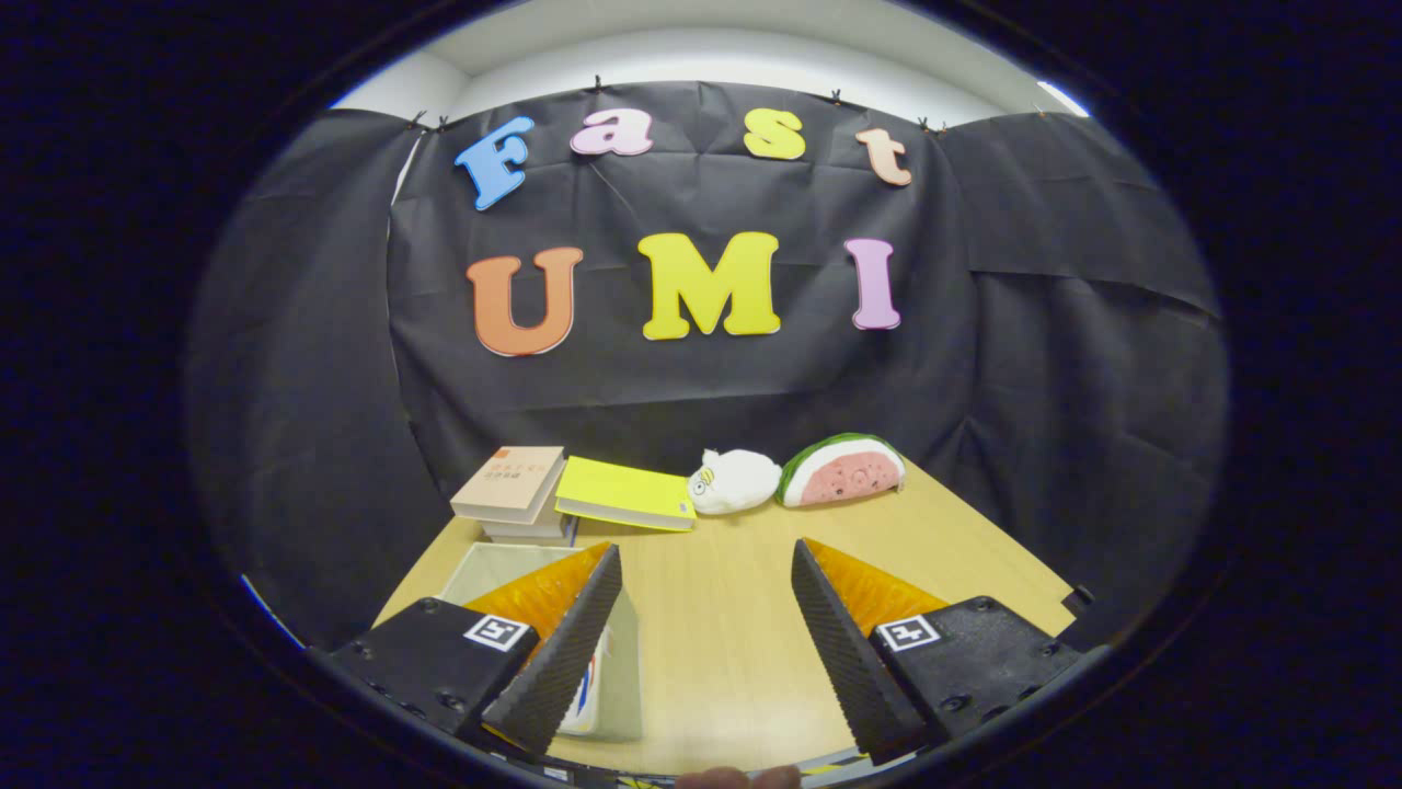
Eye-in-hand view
Grasp planning: width of the white plush toy? [cm]
=> 17.8cm
depth from camera for the white plush toy
[cm]
=> 65.1cm
What is the distance between the camera and the watermelon-slice plush? [cm]
=> 65.1cm
